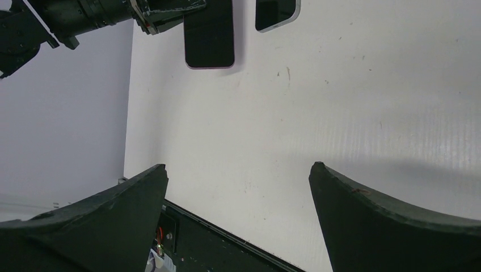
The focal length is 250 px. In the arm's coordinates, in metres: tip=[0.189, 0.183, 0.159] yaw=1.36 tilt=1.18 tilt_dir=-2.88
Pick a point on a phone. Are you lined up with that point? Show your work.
Phone: pixel (207, 22)
Going straight down, the gripper lands at: (348, 163)
Gap right in the picture ≈ -0.165 m
Gap up in the picture ≈ 0.198 m
Picture right, in the arm's axes = (cos(yaw), sin(yaw)) = (cos(1.36), sin(1.36)) = (0.209, 0.978)
Picture up, in the arm's axes = (-sin(yaw), cos(yaw)) = (-0.978, 0.209)
Move = gap right × picture right + gap up × picture up = -0.165 × (0.209, 0.978) + 0.198 × (-0.978, 0.209) = (-0.228, -0.120) m
New position = tip + move = (0.189, 0.183) + (-0.228, -0.120) = (-0.039, 0.063) m
Distance to move = √((-0.228)² + (-0.120)²) = 0.258 m
Lined up (within 0.02 m)? 0.258 ≥ 0.02, so no
